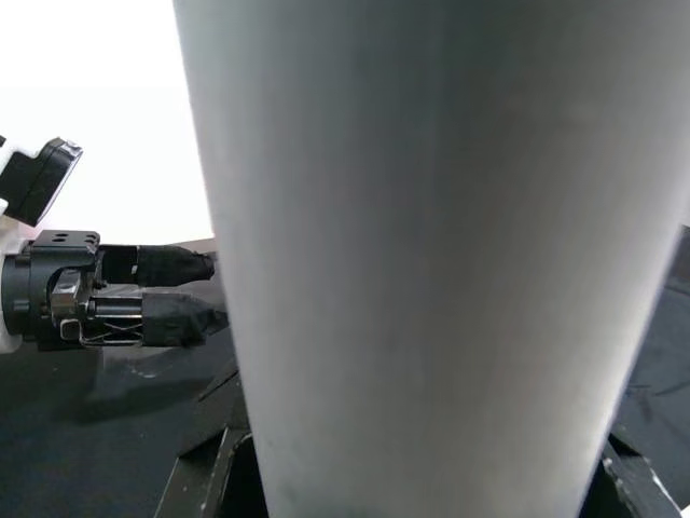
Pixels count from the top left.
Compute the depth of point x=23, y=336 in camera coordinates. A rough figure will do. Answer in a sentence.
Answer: I'd say 24 centimeters.
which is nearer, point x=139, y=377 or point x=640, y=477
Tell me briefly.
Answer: point x=640, y=477
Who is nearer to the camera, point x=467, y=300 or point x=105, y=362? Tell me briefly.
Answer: Point x=467, y=300.
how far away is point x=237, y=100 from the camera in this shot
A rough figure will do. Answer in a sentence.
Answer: The camera is 4 centimeters from point x=237, y=100.
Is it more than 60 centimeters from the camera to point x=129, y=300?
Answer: no
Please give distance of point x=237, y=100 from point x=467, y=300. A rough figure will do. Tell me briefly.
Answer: Just about 3 centimeters.
